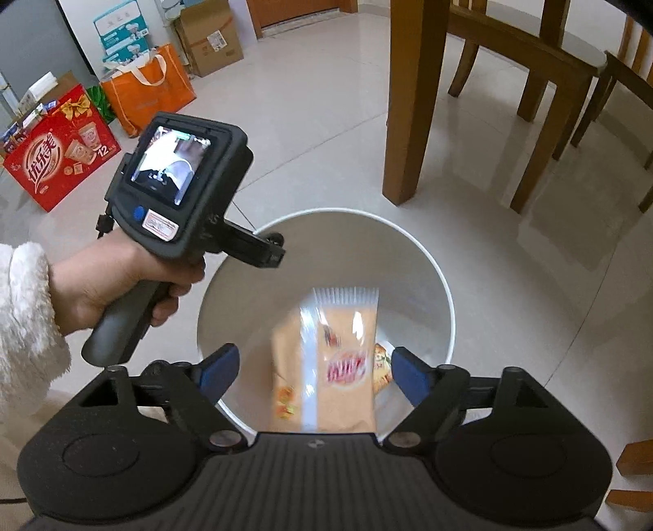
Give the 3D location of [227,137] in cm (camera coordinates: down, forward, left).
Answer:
(-7.6, 14.1, 5.5)

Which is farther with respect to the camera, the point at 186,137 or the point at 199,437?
the point at 186,137

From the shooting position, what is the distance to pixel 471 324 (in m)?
0.505

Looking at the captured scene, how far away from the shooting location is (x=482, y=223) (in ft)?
1.985

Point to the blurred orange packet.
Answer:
(347, 360)

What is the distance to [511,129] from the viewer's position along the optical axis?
752mm

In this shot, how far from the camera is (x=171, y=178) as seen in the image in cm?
14.6

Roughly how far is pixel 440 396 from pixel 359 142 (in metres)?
0.865

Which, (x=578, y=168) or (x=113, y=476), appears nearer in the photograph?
(x=113, y=476)

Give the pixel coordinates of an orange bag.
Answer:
[149, 88]

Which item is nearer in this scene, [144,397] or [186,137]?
[144,397]

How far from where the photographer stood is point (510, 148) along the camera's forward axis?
709mm

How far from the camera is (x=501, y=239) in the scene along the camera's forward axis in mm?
574

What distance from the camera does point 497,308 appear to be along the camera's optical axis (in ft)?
1.664

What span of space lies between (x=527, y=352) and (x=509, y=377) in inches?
19.13

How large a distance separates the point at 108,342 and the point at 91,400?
0.117m

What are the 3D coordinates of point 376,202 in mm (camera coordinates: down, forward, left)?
(-185, 693, -106)

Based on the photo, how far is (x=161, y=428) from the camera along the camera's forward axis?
0.179ft

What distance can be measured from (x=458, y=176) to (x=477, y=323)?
15.43 inches
